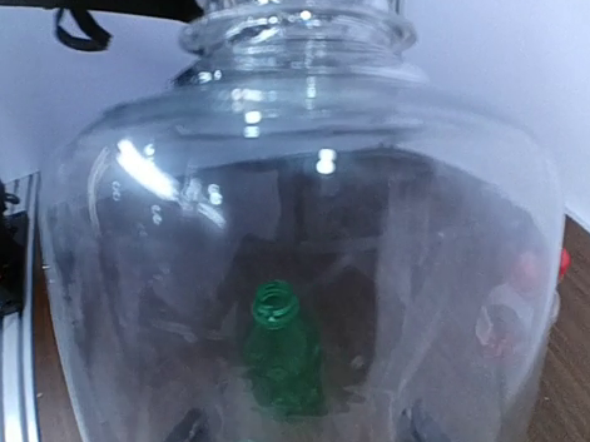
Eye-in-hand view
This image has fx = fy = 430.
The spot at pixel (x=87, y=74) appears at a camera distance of 59.7 cm.
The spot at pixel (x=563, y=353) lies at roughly 36.9 cm from the camera.
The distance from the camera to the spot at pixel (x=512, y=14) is 51.5 cm.
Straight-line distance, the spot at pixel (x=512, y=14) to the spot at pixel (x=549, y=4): 7.0 cm.
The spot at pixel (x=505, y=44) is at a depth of 55.2 cm.
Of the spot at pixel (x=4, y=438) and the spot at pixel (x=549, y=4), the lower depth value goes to the spot at pixel (x=4, y=438).
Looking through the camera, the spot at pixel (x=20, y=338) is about 41.7 cm away.
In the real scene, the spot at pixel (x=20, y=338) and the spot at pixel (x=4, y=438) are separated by 12.8 cm, point to point.
